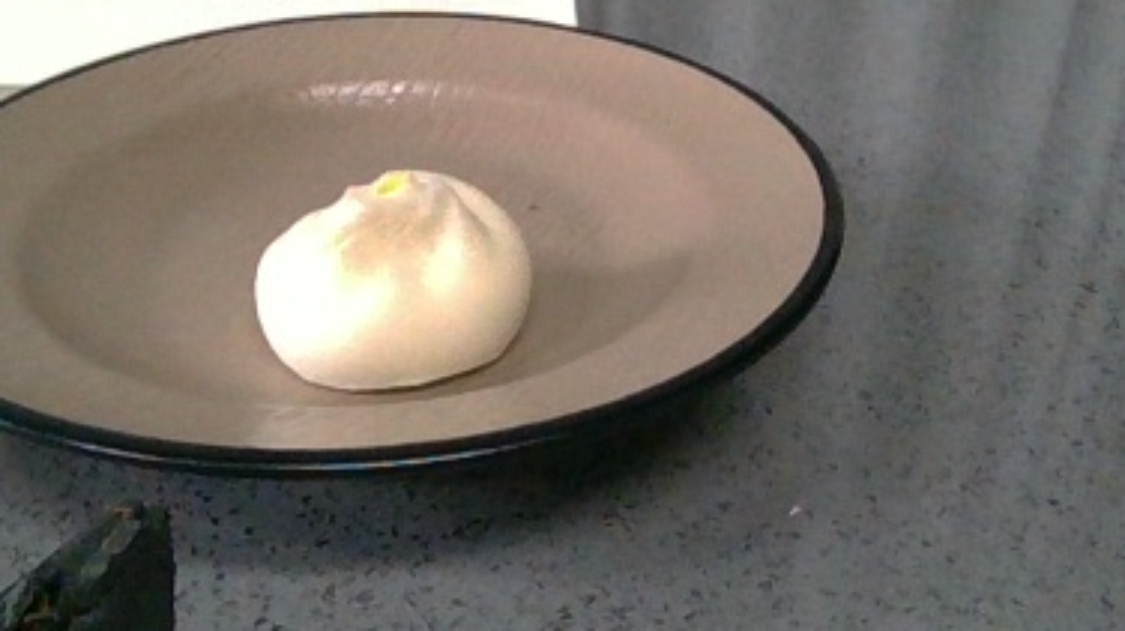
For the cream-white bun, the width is 5.9 centimeters.
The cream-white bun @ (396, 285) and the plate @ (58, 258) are 10.0 centimeters apart.
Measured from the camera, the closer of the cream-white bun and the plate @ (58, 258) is the cream-white bun.
